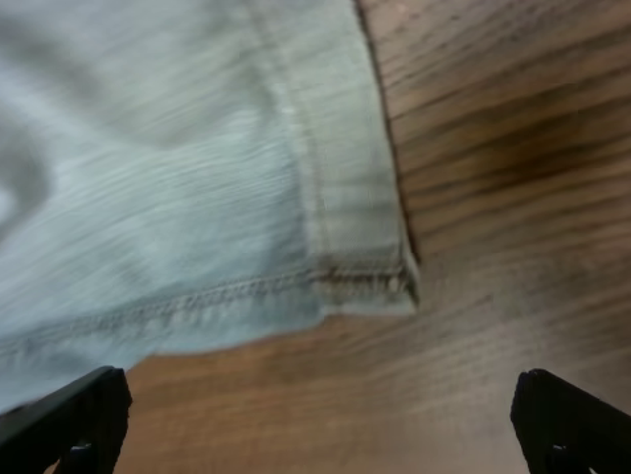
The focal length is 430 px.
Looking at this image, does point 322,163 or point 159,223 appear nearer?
point 322,163

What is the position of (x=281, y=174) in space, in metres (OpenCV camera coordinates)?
(-0.012, -0.022, 0.154)

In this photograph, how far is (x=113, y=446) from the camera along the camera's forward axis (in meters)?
0.090

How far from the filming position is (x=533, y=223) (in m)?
0.134

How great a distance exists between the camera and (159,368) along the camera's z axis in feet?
0.682

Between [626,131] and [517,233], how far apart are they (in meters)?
0.040

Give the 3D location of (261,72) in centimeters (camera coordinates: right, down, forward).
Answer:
(-1.8, -5.5, 14.3)

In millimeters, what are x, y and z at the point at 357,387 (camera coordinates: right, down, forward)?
(17, 62, 177)

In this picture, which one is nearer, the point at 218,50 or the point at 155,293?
the point at 218,50

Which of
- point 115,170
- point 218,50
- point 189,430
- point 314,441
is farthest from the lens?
point 189,430

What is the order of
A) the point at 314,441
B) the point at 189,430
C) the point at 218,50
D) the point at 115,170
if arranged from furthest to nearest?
1. the point at 189,430
2. the point at 314,441
3. the point at 115,170
4. the point at 218,50

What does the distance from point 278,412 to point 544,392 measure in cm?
13.6

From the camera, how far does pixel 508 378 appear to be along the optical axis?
0.508 ft

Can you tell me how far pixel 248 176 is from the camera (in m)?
0.158

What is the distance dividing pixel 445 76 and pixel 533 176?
1.60 inches

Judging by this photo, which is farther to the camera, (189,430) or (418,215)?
(189,430)

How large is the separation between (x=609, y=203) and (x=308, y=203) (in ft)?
0.309

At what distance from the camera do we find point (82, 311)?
0.202 m

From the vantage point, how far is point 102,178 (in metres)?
0.173

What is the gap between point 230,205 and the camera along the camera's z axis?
6.46 inches

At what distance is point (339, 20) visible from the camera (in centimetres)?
13.0

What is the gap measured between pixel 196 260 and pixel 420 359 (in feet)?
0.320

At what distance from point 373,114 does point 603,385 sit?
121 millimetres
